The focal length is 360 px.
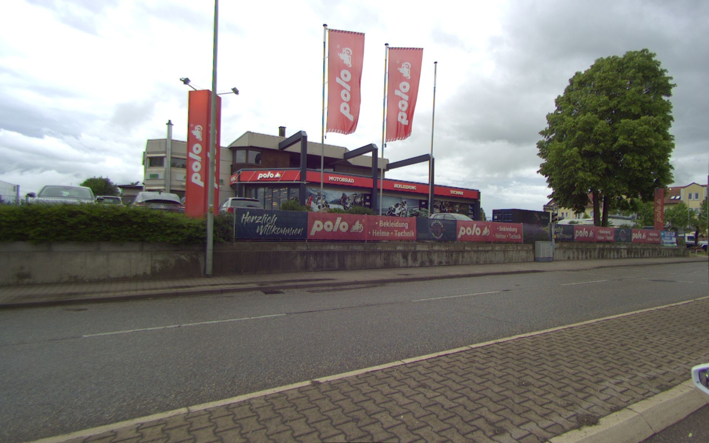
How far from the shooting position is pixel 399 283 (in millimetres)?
10915

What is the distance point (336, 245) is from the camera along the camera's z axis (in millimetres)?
13552

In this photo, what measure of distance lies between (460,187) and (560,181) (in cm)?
982

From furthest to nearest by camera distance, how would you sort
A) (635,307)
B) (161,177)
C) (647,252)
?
(161,177), (647,252), (635,307)

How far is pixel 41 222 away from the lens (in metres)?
9.03

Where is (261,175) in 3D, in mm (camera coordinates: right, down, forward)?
(-8072, -3945, 30774)

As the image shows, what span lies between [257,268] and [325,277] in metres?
2.47

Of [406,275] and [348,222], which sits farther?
[348,222]

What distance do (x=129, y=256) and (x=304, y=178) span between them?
20770mm

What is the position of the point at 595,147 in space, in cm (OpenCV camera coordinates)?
(2051, -633, 3130)

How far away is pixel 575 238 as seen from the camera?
22627 mm

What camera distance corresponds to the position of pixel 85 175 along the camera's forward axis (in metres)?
72.6

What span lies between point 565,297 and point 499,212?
96.5 feet

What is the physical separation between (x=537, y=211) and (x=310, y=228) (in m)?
31.3

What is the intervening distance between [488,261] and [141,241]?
1424 cm

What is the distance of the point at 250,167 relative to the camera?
31.2 metres

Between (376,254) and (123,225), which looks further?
(376,254)

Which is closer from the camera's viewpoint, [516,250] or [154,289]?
[154,289]

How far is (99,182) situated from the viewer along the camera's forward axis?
72.3 meters

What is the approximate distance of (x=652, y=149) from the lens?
2966cm

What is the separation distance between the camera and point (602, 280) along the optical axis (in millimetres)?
11607

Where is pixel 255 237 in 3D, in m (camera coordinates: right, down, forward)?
(-3.49, 0.42, 12.44)

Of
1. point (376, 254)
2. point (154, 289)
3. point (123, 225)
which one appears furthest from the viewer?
point (376, 254)
